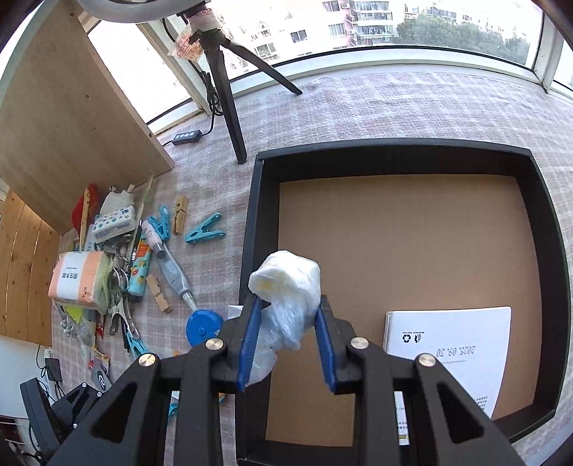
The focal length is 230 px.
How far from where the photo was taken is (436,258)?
7.40 inches

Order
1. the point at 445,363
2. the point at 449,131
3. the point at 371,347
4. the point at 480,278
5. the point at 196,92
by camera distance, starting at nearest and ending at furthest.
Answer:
the point at 371,347 < the point at 445,363 < the point at 480,278 < the point at 449,131 < the point at 196,92

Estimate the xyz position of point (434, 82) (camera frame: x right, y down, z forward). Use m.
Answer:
(0.257, -0.266, 0.273)

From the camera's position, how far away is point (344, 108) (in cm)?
29.2

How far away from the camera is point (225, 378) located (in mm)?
63

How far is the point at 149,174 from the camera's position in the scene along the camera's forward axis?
0.349m

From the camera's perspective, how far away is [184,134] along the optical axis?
1.184 ft

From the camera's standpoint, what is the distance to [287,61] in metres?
0.345

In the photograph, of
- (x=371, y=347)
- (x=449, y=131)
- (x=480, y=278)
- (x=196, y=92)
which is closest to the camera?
(x=371, y=347)

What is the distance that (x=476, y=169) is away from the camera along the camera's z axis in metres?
0.194

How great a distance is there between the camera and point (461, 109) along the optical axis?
0.240 meters

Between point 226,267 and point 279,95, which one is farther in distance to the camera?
point 279,95

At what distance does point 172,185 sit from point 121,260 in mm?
147

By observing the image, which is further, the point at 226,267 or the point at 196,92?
the point at 196,92

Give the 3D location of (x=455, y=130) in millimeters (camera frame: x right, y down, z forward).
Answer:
(234, -145, 232)

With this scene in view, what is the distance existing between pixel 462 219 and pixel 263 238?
21.2cm

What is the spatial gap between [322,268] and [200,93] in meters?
0.356

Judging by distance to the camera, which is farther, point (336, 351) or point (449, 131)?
point (449, 131)

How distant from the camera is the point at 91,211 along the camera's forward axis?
32.8 centimetres

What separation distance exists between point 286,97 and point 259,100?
1.97 inches

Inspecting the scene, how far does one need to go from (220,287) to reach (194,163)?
0.208m

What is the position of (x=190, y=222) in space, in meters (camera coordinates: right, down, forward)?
(-0.130, -0.015, 0.290)

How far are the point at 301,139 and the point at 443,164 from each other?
0.182 meters
